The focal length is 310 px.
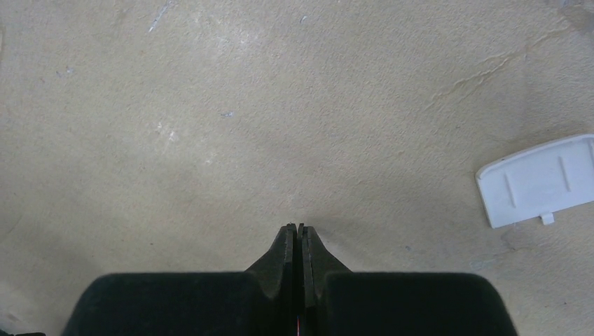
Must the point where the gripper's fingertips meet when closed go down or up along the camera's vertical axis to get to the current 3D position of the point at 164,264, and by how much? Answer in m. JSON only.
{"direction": "down", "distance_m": 0.031}

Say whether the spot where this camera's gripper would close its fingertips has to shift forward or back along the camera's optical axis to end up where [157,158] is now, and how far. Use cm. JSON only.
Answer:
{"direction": "forward", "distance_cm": 2.0}

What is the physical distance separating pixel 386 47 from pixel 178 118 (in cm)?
11.0

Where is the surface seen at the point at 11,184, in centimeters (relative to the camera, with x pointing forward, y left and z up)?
(18.9, 18.3, -0.8)

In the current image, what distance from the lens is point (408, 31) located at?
13.3cm

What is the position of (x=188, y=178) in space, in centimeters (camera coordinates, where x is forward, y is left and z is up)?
(16.9, 6.3, -0.3)

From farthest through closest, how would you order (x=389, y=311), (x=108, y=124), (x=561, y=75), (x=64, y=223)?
(x=64, y=223)
(x=108, y=124)
(x=561, y=75)
(x=389, y=311)

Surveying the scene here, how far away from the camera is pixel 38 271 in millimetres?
206

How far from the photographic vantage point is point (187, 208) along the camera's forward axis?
0.174m

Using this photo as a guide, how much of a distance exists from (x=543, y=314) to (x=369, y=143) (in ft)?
0.430

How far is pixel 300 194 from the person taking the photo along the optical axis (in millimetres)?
161

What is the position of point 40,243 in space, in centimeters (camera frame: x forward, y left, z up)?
(19.9, 17.4, -4.7)

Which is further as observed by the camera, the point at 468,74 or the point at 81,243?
the point at 81,243

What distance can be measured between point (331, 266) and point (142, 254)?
15.0 centimetres

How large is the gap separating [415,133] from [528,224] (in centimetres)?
7.3

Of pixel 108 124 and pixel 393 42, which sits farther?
pixel 108 124

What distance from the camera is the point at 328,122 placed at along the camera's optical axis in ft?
0.488

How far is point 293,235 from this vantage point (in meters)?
0.122

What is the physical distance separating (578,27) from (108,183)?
24.3 centimetres

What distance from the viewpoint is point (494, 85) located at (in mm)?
133

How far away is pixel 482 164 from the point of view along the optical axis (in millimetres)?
143

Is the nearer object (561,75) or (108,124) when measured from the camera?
(561,75)

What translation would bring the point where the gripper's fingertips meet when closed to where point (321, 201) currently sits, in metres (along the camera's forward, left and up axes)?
(0.013, -0.012, 0.011)

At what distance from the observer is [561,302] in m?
0.156

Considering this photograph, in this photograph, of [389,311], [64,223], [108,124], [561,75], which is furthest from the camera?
[64,223]

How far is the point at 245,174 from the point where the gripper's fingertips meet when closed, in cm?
4.1

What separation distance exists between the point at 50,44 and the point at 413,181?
0.665ft
